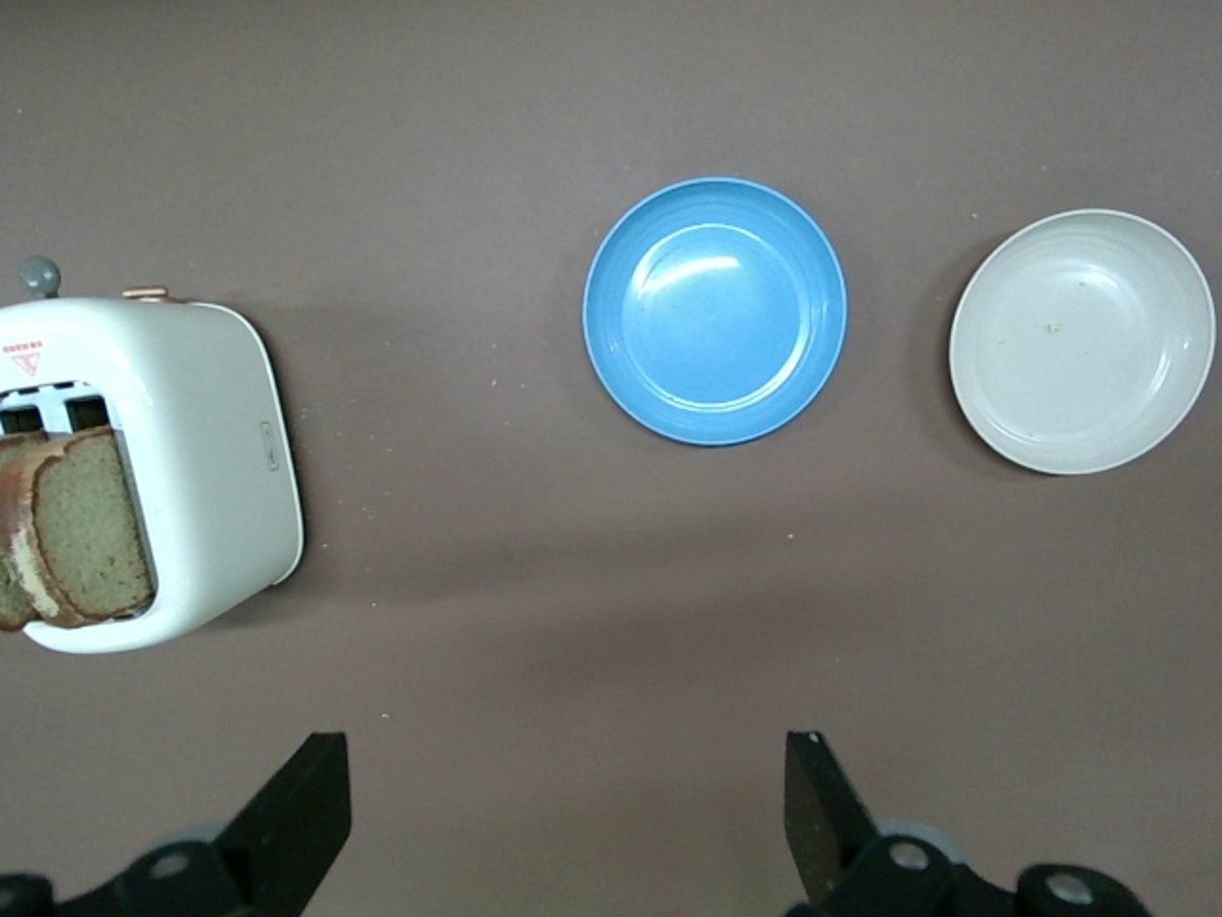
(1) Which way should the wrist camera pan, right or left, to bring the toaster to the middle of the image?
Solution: left
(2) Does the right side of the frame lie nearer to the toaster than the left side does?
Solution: no
